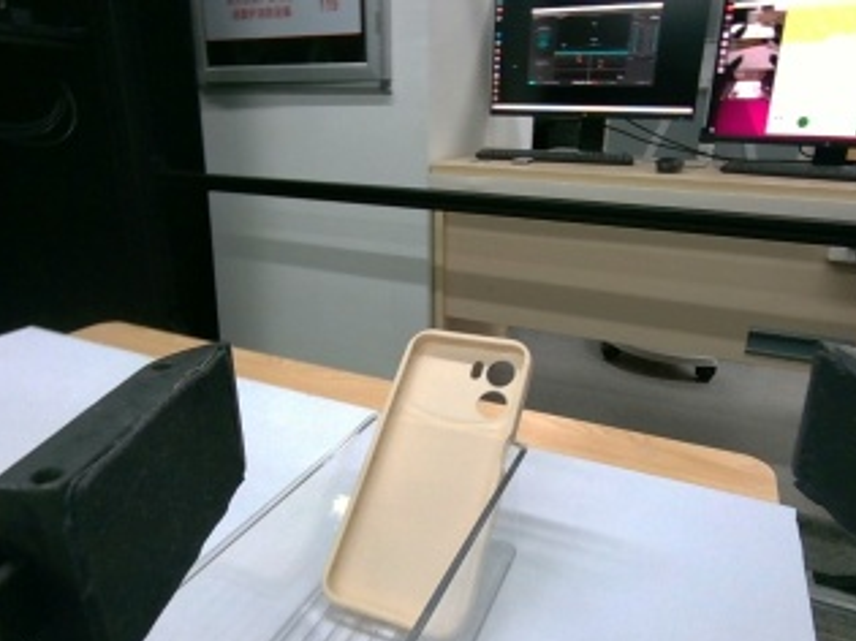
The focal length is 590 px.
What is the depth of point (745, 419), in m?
1.80
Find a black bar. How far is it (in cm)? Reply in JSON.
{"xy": [626, 215], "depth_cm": 108.3}
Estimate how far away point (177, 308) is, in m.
1.68
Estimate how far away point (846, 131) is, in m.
1.43
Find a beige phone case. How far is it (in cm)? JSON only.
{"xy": [433, 465], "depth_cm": 33.6}
